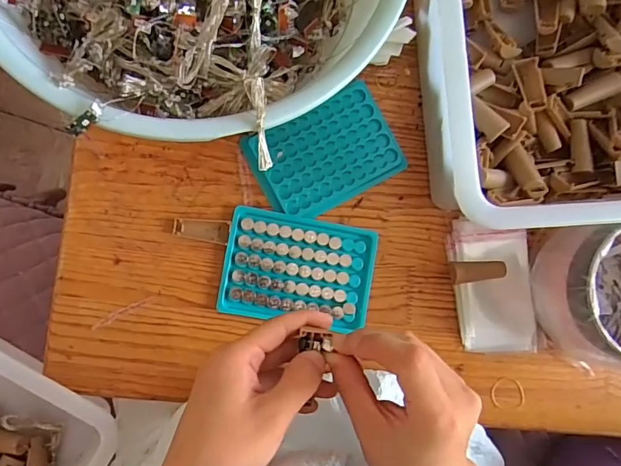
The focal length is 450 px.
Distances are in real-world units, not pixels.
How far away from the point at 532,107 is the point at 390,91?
122mm

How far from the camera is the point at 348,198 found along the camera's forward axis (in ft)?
1.38

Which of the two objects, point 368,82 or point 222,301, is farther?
point 368,82

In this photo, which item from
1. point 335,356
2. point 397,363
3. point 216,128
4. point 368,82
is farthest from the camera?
point 368,82

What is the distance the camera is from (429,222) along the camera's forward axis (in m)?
0.43

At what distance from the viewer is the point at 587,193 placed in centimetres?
42.3

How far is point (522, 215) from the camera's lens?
0.32 metres

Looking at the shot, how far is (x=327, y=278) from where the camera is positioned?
1.331 ft

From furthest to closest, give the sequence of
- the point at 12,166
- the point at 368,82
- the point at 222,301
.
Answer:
the point at 12,166 → the point at 368,82 → the point at 222,301

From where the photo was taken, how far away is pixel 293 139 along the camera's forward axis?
0.41 meters

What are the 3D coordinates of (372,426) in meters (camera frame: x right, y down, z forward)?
(0.034, 0.107, 0.252)

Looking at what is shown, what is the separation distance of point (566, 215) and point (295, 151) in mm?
219

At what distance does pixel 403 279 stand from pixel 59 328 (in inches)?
12.20

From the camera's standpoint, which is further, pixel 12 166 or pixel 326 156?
pixel 12 166

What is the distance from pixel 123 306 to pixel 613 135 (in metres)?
0.45

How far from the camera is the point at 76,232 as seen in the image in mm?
384

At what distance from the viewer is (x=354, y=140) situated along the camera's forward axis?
42.2cm

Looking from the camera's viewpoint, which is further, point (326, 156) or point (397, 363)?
point (326, 156)

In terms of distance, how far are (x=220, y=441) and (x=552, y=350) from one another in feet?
1.12

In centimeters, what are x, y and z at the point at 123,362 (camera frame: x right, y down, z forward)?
(-16.4, 11.3, 38.4)

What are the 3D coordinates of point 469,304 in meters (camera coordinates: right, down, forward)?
(0.144, 0.065, 0.422)

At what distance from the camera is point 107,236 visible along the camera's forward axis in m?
0.39

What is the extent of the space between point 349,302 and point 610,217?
0.21 meters
